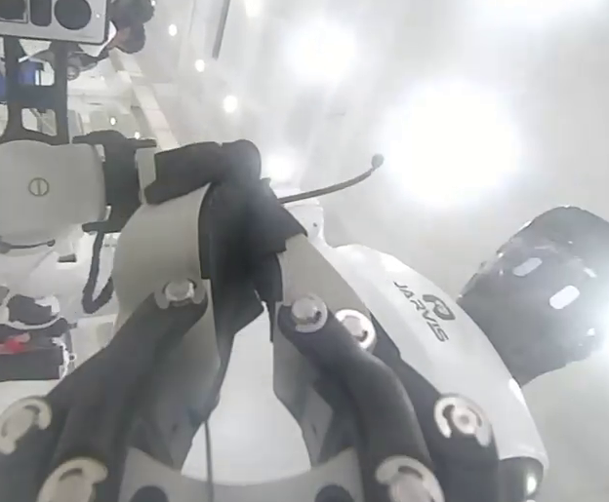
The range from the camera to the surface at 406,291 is 1.5 feet.
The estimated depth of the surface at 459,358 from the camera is 1.4 feet.
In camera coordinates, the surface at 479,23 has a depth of 11.9 feet.
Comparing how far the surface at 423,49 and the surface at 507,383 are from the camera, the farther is the surface at 423,49.
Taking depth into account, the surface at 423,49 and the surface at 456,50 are 1.1 feet apart.
